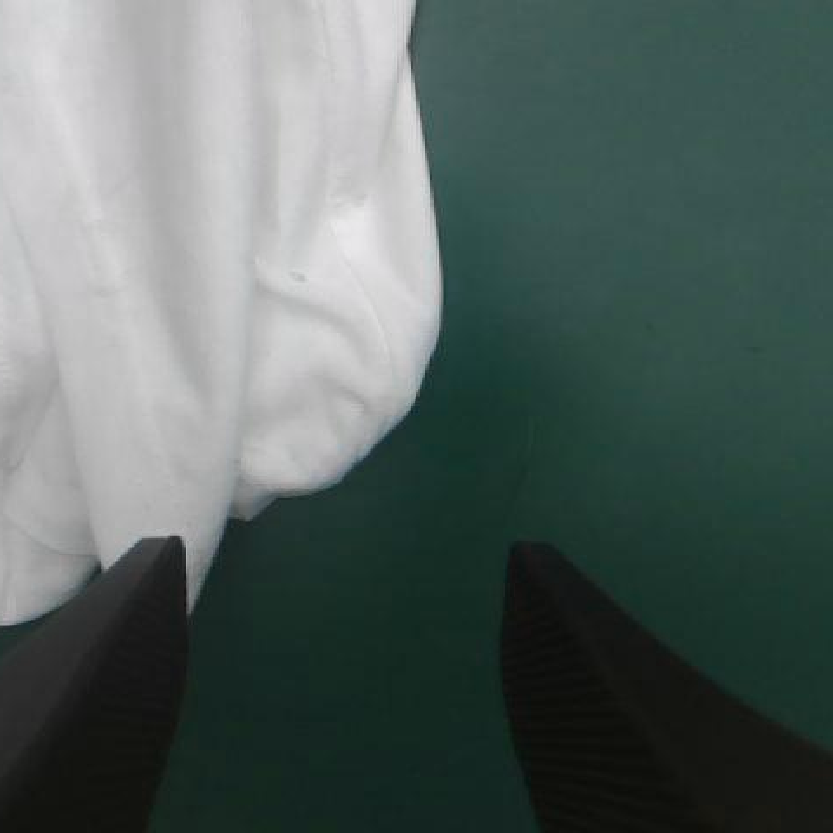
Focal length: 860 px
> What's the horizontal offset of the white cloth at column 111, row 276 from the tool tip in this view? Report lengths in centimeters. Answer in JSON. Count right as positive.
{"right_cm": -5.6}
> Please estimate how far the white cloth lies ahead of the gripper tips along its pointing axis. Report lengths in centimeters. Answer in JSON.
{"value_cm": 10.1}
